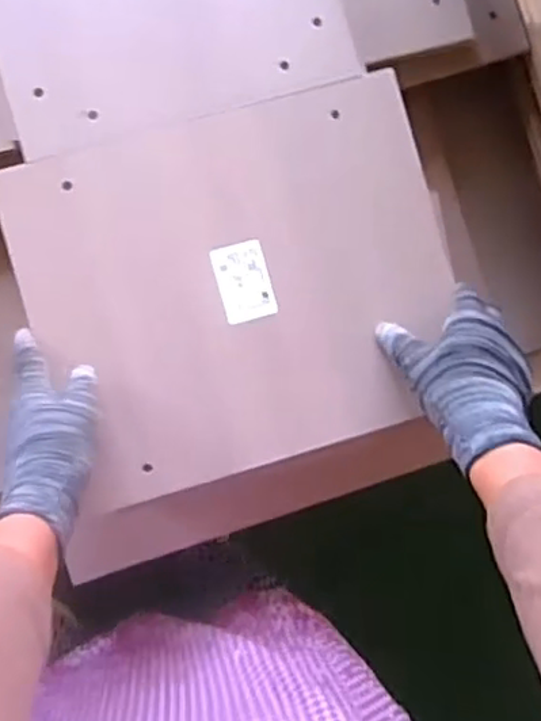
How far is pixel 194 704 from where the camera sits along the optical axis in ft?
2.029

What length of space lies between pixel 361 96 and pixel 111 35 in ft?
0.677

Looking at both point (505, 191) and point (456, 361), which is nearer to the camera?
point (456, 361)

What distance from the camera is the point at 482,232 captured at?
0.853 metres

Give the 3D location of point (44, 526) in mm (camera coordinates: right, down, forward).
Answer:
(-136, 98, 482)

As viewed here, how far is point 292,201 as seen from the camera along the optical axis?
64.0 cm

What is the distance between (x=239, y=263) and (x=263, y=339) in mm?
64

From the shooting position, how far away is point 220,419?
64.2 cm

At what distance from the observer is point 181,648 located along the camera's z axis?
752 millimetres

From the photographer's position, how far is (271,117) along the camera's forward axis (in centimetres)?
63.2

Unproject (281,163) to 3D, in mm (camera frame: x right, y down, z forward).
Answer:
(9, -160, 637)

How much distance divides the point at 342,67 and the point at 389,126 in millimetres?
63

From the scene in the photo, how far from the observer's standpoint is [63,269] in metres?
0.614

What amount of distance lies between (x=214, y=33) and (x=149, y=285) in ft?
0.690

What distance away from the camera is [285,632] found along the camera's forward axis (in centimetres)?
77.3

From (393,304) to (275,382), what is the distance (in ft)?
0.378

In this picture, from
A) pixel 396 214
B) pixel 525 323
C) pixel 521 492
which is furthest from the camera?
pixel 525 323

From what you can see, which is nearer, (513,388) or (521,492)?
(521,492)

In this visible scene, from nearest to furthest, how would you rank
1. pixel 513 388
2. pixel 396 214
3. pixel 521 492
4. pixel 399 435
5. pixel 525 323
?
1. pixel 521 492
2. pixel 513 388
3. pixel 396 214
4. pixel 399 435
5. pixel 525 323

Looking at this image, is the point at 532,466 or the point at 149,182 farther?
the point at 149,182

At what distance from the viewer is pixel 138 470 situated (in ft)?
2.058

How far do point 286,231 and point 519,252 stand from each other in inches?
12.44

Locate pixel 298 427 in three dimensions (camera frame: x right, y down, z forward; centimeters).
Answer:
(2.2, 5.3, 65.1)
